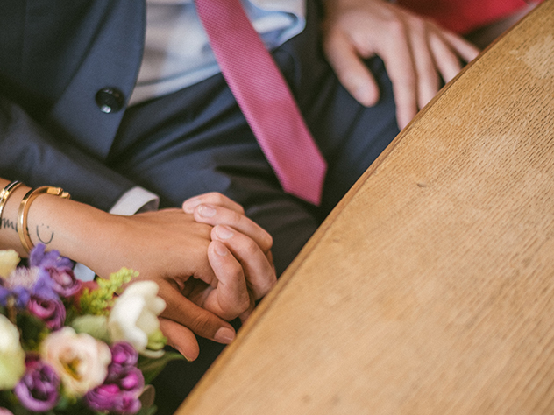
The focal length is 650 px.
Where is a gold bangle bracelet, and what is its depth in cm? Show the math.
Location: (25, 212)
Edges: (18, 240), (48, 186)
Apparent size = √((48 − 18)² + (240 − 186)²) = 62 px
True size ≈ 6.1 cm
Distance = focal length × true size / apparent size = 650 × 6.1 / 62 = 64.0 cm
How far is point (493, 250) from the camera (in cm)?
46.2
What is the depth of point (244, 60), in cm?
78.7
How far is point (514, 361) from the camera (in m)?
0.411
